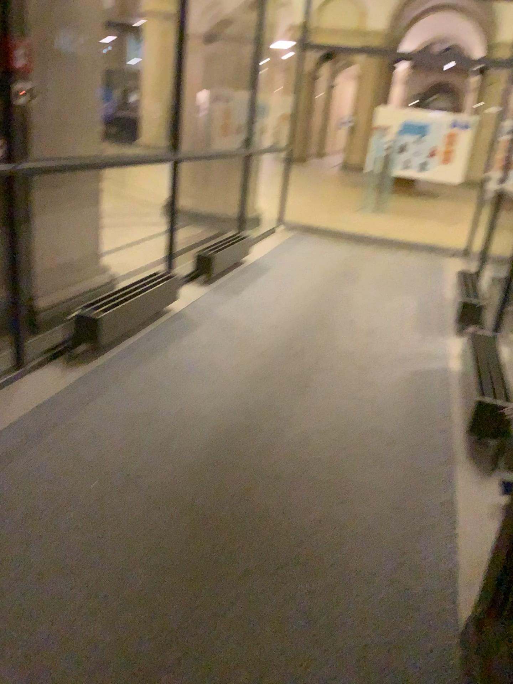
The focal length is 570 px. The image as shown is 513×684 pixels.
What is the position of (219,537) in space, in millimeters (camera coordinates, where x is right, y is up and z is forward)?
(-141, -782, 2189)

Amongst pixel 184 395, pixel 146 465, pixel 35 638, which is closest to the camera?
pixel 35 638

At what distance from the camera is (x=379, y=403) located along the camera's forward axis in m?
3.40

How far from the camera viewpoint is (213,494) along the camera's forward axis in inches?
95.7

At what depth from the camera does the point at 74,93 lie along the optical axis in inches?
149

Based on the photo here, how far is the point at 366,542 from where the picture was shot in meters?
2.26

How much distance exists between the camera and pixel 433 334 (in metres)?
4.58

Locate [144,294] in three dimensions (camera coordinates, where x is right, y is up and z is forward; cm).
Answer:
(-80, 29, 407)

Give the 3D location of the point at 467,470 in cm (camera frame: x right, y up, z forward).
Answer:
(105, -67, 281)

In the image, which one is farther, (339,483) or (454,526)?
(339,483)

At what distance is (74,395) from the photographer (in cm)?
308

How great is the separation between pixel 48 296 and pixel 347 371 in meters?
2.08

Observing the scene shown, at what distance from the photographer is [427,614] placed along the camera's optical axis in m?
1.95

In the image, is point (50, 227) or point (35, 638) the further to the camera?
point (50, 227)

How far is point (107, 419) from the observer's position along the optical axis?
2.90 m

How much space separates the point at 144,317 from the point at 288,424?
5.04 feet

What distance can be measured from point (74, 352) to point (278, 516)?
1.85 m

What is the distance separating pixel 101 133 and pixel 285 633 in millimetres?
3660

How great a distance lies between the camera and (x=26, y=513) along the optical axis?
220 cm

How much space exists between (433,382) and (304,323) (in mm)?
1202

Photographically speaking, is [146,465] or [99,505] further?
[146,465]

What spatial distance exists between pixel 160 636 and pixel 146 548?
1.29 feet

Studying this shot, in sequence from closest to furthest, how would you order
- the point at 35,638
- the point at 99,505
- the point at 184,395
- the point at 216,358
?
the point at 35,638, the point at 99,505, the point at 184,395, the point at 216,358
